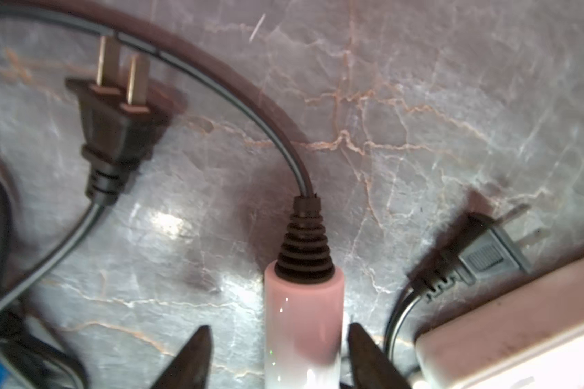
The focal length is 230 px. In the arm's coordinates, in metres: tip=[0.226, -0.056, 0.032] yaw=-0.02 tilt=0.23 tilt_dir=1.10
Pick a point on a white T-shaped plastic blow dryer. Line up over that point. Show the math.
White T-shaped plastic blow dryer: pixel (303, 314)
Going straight down, the gripper lands at: (279, 336)
Gap right in the picture ≈ 0.009 m
Gap up in the picture ≈ 0.015 m
Picture right, in the arm's axes = (cos(yaw), sin(yaw)) = (cos(-0.02), sin(-0.02)) = (1.000, -0.020)
Picture up, in the arm's axes = (-sin(yaw), cos(yaw)) = (0.020, 1.000)
Move = gap right × picture right + gap up × picture up = 0.009 × (1.000, -0.020) + 0.015 × (0.020, 1.000) = (0.009, 0.015) m
Target = tip + move = (0.226, -0.056) + (0.009, 0.015) = (0.235, -0.041) m
Distance to move = √(0.009² + 0.015²) = 0.017 m
Lined up to begin with (within 0.02 m)? 0.017 < 0.02, so yes
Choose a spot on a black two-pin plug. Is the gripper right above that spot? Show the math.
Black two-pin plug: pixel (112, 118)
Going straight down, the gripper lands at: (279, 336)
Gap right in the picture ≈ -0.054 m
Gap up in the picture ≈ 0.080 m
Picture right, in the arm's axes = (cos(yaw), sin(yaw)) = (cos(-0.02), sin(-0.02)) = (1.000, -0.020)
Picture up, in the arm's axes = (-sin(yaw), cos(yaw)) = (0.020, 1.000)
Move = gap right × picture right + gap up × picture up = -0.054 × (1.000, -0.020) + 0.080 × (0.020, 1.000) = (-0.052, 0.081) m
Target = tip + move = (0.226, -0.056) + (-0.052, 0.081) = (0.174, 0.025) m
Distance to move = √((-0.052)² + 0.081²) = 0.096 m
Lined up (within 0.02 m)? 0.096 ≥ 0.02, so no
